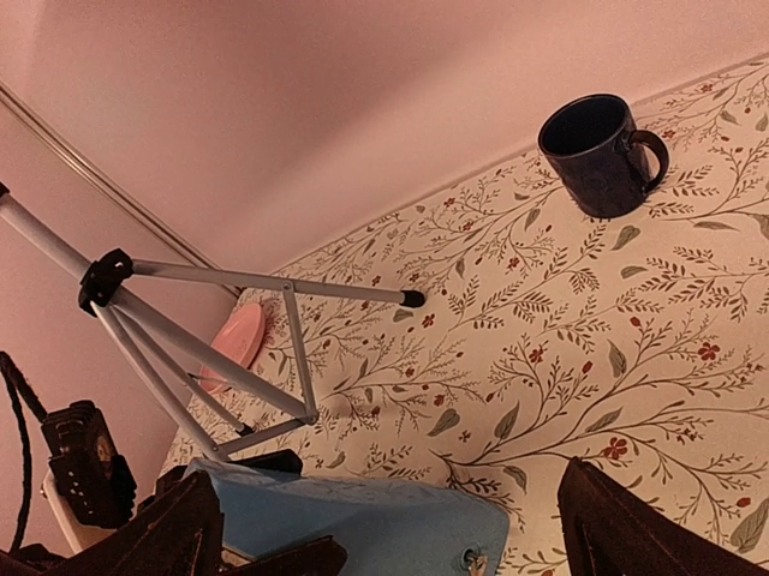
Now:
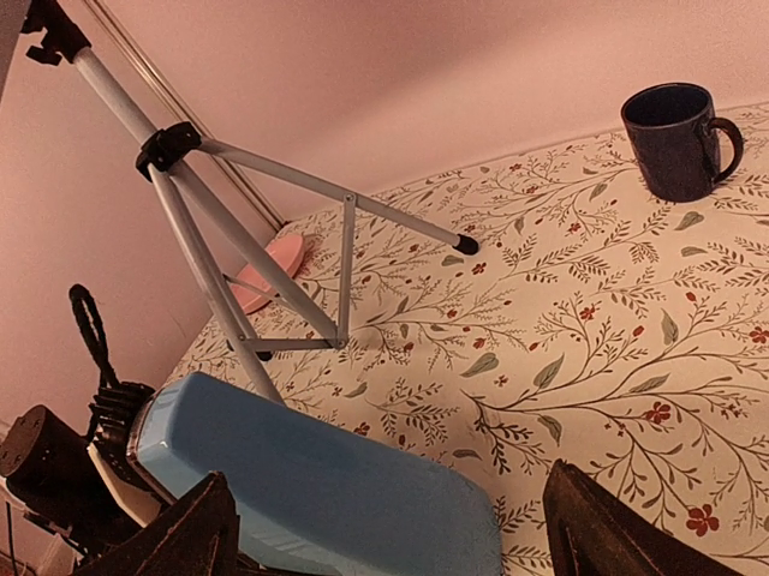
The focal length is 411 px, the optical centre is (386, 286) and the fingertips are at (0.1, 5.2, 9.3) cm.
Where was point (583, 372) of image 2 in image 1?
[539, 417]
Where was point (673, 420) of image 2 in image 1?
[630, 454]
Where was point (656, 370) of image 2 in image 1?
[609, 405]
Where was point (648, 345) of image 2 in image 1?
[598, 380]
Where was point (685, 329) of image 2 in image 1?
[633, 358]
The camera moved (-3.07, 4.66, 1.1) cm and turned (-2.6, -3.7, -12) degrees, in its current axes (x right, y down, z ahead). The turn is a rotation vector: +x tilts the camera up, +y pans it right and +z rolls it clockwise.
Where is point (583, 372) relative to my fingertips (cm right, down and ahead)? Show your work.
Same point in image 1: (539, 417)
Lens distortion: too large to triangulate
Depth by eye: about 26.5 cm
Right of the camera: about 14.1 cm
Down from the camera: about 6.2 cm
From the fingertips = (right, down, depth) - fingertips = (14.1, 6.2, 26.5) - (0.1, 5.2, 9.3) = (14.0, 1.0, 17.2) cm
Between the fingers? no
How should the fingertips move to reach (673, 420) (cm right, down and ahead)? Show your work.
Same point in image 1: (630, 454)
Lens distortion: too large to triangulate
Depth by eye: about 19.8 cm
Right of the camera: about 17.5 cm
Down from the camera: about 8.2 cm
From the fingertips = (right, down, depth) - fingertips = (17.5, 8.2, 19.8) - (0.1, 5.2, 9.3) = (17.4, 3.0, 10.5) cm
Between the fingers? no
